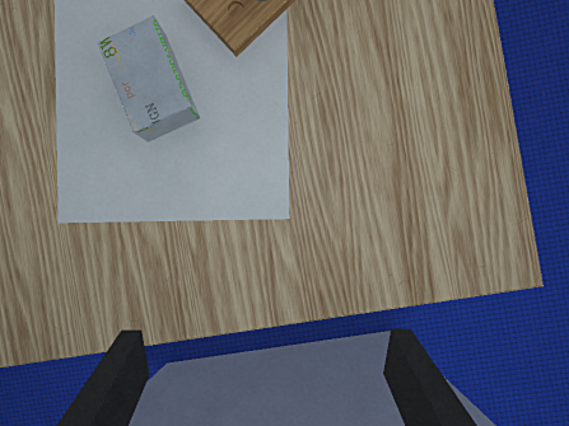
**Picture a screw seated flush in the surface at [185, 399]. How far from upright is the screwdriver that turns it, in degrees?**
90

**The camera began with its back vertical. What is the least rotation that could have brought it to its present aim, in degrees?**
85

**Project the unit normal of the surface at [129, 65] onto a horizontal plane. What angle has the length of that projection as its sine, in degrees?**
0

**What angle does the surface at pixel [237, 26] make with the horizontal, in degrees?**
0

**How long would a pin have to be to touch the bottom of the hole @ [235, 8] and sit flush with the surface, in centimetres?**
0.4

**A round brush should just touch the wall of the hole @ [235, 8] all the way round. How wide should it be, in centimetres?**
1.4

